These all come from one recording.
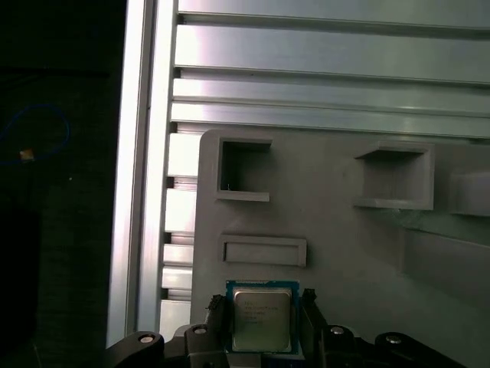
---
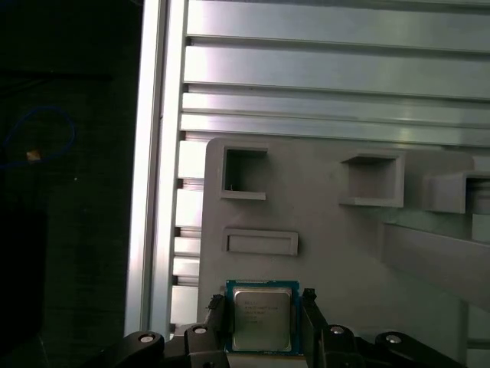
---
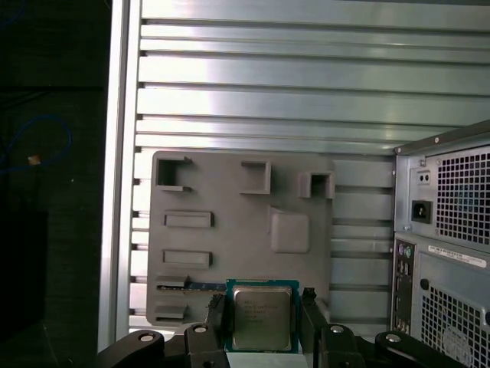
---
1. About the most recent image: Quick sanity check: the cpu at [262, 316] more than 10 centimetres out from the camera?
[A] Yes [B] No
[A] Yes
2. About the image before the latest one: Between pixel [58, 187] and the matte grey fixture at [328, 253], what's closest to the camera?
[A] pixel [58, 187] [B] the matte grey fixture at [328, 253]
[B] the matte grey fixture at [328, 253]
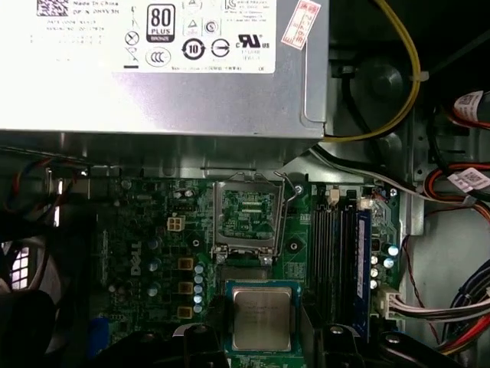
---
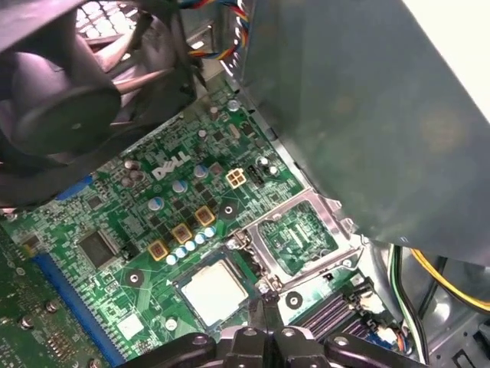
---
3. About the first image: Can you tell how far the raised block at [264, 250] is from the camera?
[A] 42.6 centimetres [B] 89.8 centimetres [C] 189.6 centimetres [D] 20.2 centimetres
[D] 20.2 centimetres
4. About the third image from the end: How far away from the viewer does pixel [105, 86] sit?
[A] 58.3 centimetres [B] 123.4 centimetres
[B] 123.4 centimetres
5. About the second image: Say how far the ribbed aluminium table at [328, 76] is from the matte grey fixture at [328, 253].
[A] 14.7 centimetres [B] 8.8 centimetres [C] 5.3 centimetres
[A] 14.7 centimetres
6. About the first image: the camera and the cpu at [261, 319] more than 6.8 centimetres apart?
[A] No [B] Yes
[B] Yes
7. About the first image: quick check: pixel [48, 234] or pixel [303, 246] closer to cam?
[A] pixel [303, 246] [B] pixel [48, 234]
[A] pixel [303, 246]
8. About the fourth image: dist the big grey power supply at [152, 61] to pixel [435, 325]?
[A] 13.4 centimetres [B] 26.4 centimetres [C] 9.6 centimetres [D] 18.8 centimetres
[B] 26.4 centimetres
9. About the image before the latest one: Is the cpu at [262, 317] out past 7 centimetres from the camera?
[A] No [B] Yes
[B] Yes
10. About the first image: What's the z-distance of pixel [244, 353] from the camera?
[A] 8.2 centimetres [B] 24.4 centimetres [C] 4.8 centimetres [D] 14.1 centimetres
[D] 14.1 centimetres
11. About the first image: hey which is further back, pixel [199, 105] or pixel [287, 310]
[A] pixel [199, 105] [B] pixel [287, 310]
[A] pixel [199, 105]
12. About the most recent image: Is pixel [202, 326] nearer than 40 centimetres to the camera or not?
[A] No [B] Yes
[B] Yes
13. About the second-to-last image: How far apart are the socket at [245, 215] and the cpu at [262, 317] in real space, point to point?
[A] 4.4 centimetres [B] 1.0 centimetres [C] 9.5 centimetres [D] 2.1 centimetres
[C] 9.5 centimetres
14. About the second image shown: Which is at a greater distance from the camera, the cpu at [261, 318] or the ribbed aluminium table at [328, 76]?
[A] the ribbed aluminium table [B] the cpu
[A] the ribbed aluminium table
